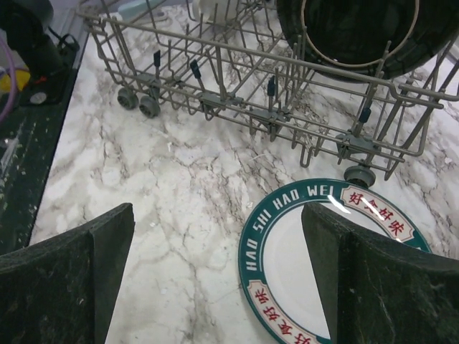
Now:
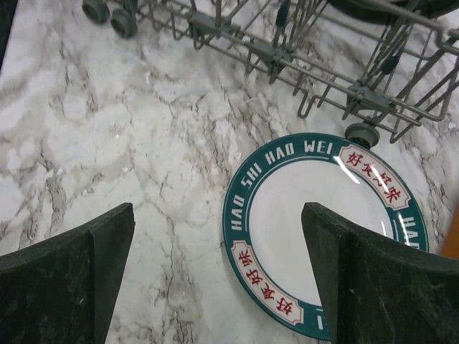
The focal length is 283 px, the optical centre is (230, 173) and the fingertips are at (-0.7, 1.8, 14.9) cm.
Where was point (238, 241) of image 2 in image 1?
[254, 281]
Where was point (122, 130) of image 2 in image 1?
[150, 191]
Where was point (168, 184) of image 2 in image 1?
[189, 234]
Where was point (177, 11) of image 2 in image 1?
[190, 93]
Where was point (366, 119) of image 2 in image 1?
[360, 162]
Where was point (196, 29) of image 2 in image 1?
[206, 105]
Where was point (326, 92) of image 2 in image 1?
[320, 142]
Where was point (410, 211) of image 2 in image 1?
[416, 241]
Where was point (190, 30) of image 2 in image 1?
[201, 106]
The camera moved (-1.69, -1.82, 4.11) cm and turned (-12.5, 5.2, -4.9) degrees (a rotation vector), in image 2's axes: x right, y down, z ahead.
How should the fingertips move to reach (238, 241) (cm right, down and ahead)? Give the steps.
In image 1: (254, 281)
Lens distortion: small
Without the rotation = (254, 281) rotated by (12.5, -5.2, 4.9) degrees = (221, 215)
Shift in y = 215 − 241 = -26 px
Pixels from centre = 215 − 173 = 42 px
Depth = (focal length × move down − pixels from centre × move ahead) ÷ shift = (283 × (-1.82) − 42 × 4.11) ÷ (-26) = (-515.06 − 172.62) ÷ (-26) = -687.68 ÷ (-26) = 26.4 cm
Right of the camera = (x − centre x) × depth ÷ focal length = (238 − 230) × 26.4 ÷ 283 = 0.7 cm
Down from the camera = (y − centre y) × depth ÷ focal length = (241 − 173) × 26.4 ÷ 283 = 6.3 cm
From the fingertips = (right, down, depth) − fingertips = (0.7, 6.3, 26.4) − (-0.7, 1.8, 14.9) = (1.4, 4.5, 11.5) cm
Would closing now pinch that exact spot? no
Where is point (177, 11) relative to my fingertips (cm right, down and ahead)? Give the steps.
In image 1: (190, 93)
Lens distortion: small
Without the rotation = (190, 93) rotated by (12.5, -5.2, 4.9) degrees = (169, 14)
Shift in x = 169 − 177 = -8 px, too small to triangulate
Depth ≈ 29.0 cm
Right of the camera = (x − centre x) × depth ÷ focal length = (177 − 230) × 29.0 ÷ 283 = -5.4 cm
Down from the camera = (y − centre y) × depth ÷ focal length = (11 − 173) × 29.0 ÷ 283 = -16.6 cm
From the fingertips = (right, down, depth) − fingertips = (-5.4, -16.6, 29.0) − (-0.7, 1.8, 14.9) = (-4.7, -18.4, 14.1) cm
Would closing now pinch that exact spot? no
